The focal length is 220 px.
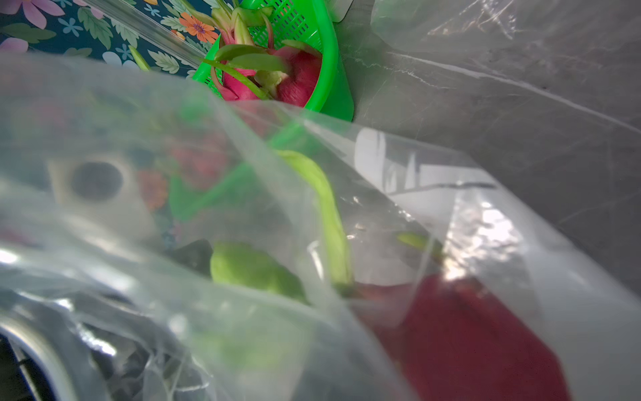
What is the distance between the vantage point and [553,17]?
185 mm

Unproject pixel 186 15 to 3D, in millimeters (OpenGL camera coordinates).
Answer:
(-348, 403, -538)

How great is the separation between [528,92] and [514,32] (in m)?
0.057

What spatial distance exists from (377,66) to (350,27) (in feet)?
0.321

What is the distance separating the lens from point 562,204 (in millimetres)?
164

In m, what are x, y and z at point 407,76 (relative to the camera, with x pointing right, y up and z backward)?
(0.088, 0.129, -0.260)

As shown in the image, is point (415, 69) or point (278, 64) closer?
point (278, 64)

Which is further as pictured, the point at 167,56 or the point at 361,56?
the point at 167,56

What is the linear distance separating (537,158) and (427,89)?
118 mm

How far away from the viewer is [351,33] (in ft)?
1.090

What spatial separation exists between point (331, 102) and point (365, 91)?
90 mm

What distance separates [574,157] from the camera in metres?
0.165

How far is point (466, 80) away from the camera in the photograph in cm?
21.8

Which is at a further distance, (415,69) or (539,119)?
(415,69)

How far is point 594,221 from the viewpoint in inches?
5.98

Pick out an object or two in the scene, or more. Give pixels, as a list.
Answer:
- dragon fruit (468, 330)

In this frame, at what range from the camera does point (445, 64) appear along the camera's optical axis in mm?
234

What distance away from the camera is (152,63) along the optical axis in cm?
59.7
